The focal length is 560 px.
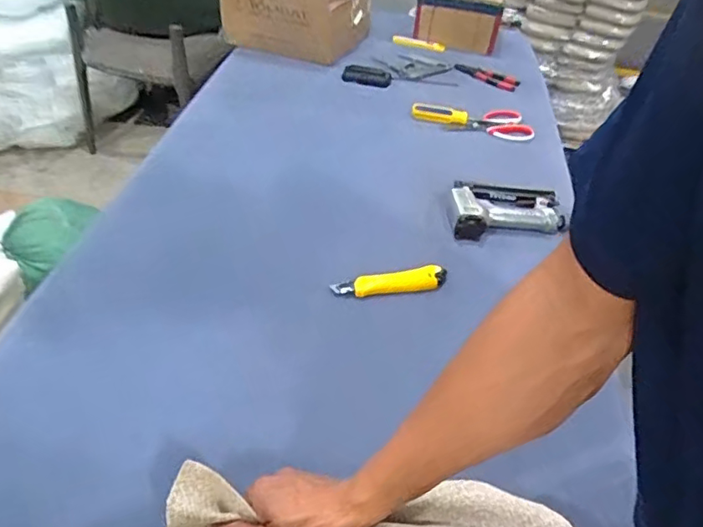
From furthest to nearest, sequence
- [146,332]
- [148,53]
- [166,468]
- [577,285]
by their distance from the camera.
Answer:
[148,53], [146,332], [166,468], [577,285]

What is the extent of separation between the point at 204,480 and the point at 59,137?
7.453 feet

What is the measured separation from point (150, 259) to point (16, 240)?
0.664 meters

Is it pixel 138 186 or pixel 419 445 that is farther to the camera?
pixel 138 186

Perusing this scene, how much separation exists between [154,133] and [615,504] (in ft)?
7.730

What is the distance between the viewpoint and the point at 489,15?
1373mm

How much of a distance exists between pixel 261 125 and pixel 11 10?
1801 millimetres

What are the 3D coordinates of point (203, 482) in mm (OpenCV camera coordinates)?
(-124, 184, 466)

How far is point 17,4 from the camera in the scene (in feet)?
7.427

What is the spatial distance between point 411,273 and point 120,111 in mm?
2160

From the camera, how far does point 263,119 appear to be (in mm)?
1160

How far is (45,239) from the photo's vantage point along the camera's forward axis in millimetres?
1363

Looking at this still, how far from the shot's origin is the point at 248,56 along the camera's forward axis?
1.315 m

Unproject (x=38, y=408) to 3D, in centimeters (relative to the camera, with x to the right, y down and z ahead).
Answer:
(-34.5, 16.0, 61.2)

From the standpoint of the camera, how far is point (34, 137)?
7.394ft

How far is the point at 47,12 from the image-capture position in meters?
2.300

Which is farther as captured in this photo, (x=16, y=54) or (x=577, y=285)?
(x=16, y=54)

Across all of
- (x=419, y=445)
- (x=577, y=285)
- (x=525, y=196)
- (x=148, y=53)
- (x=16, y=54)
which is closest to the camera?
(x=577, y=285)

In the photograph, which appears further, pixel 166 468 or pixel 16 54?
pixel 16 54

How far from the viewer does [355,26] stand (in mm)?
1346

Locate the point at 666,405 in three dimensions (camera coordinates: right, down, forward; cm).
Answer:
(18.5, 8.4, 32.7)

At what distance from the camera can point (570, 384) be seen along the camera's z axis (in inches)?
14.29

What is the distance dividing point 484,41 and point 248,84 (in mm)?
615
